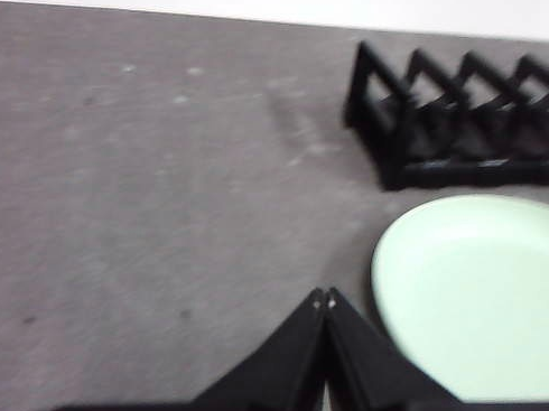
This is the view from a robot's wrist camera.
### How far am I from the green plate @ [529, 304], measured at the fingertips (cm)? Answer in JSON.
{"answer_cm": 22.6}

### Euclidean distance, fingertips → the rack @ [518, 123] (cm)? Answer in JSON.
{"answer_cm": 41.1}

